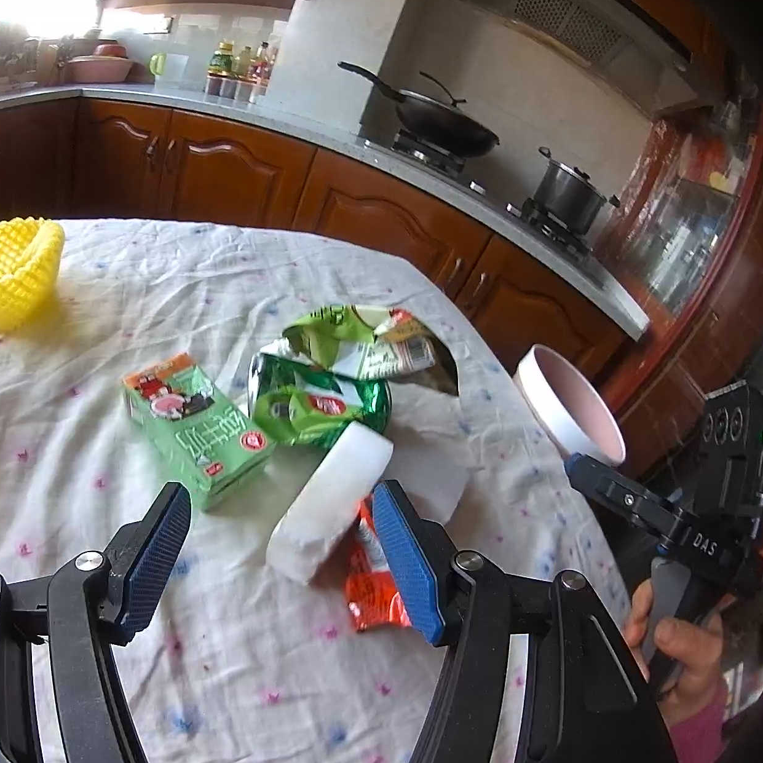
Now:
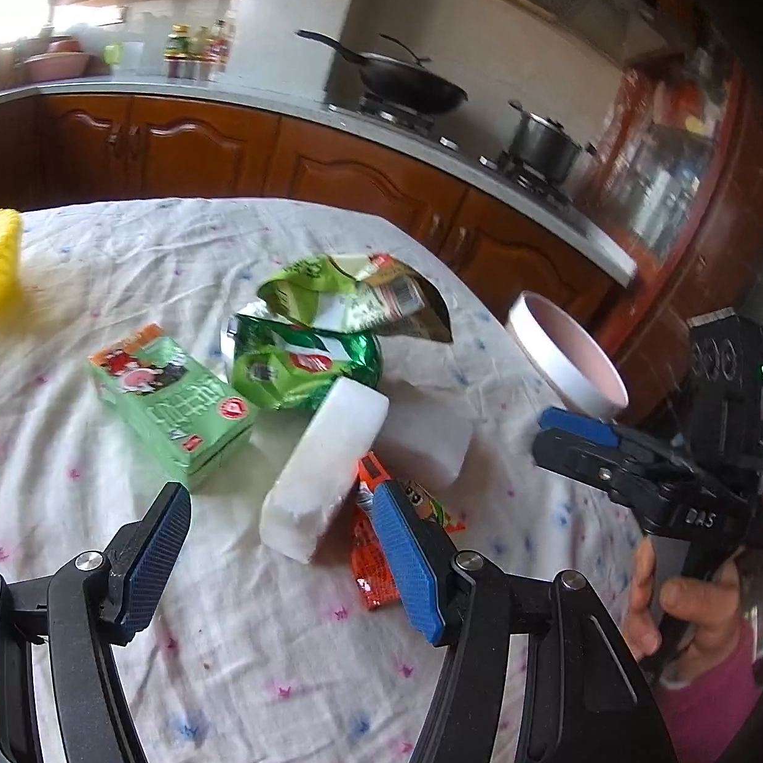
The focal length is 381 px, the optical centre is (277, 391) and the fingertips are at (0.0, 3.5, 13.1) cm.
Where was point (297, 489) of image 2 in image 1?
[304, 520]
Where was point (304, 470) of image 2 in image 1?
[312, 504]
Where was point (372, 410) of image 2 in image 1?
[377, 455]
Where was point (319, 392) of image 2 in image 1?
[331, 433]
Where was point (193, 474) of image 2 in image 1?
[212, 497]
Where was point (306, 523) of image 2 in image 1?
[309, 550]
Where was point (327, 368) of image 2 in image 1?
[340, 412]
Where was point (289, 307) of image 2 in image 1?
[311, 350]
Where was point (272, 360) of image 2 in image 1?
[291, 400]
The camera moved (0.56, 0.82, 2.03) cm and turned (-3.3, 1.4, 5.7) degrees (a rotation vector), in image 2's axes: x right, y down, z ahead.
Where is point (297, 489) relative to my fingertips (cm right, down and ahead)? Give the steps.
In image 1: (304, 520)
Lens distortion: small
Without the rotation = (304, 520) rotated by (3.3, -1.4, -5.7) degrees = (306, 493)
Disparity in x = 306 − 297 = 9 px, too small to triangulate
Estimated depth ≈ 14.4 cm
Right of the camera = (x − centre x) × depth / focal length = (297 − 277) × 14.4 / 381 = 0.8 cm
Down from the camera = (y − centre y) × depth / focal length = (489 − 391) × 14.4 / 381 = 3.7 cm
From the fingertips = (right, down, depth) − fingertips = (0.8, 3.7, 14.4) − (0.0, 3.5, 13.1) = (0.8, 0.2, 1.3) cm
Between the fingers? maybe
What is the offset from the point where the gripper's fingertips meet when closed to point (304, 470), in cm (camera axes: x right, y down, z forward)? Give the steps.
In image 1: (312, 504)
Lens distortion: small
Without the rotation = (312, 504) rotated by (3.3, -1.4, -5.7) degrees = (312, 477)
Disparity in x = 312 − 304 = 8 px, too small to triangulate
Estimated depth ≈ 14.9 cm
Right of the camera = (x − centre x) × depth / focal length = (304 − 277) × 14.9 / 381 = 1.1 cm
Down from the camera = (y − centre y) × depth / focal length = (470 − 391) × 14.9 / 381 = 3.1 cm
From the fingertips = (right, down, depth) − fingertips = (1.1, 3.1, 14.9) − (0.0, 3.5, 13.1) = (1.1, -0.4, 1.8) cm
Between the fingers? no
